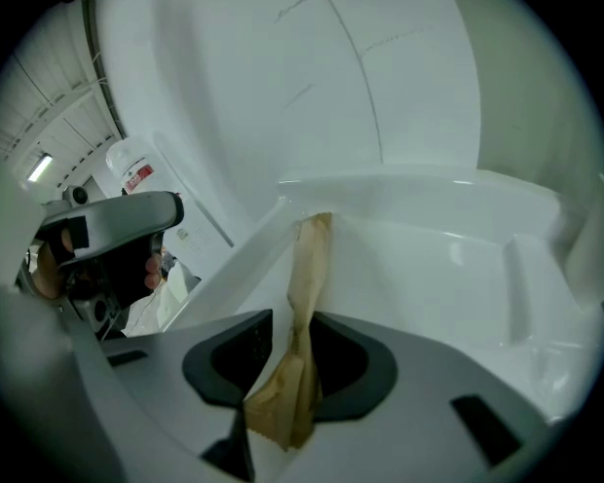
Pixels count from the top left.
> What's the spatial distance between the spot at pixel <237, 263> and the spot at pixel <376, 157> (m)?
About 0.194 m.
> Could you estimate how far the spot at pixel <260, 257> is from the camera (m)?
Around 0.175 m.
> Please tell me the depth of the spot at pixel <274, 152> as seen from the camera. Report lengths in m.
It's about 0.207 m away.
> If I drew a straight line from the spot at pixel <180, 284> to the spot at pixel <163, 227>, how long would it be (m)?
It's about 0.977 m.
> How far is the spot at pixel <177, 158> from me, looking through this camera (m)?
0.466 m, roughly.
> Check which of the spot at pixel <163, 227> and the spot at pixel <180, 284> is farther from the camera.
The spot at pixel <180, 284> is farther.
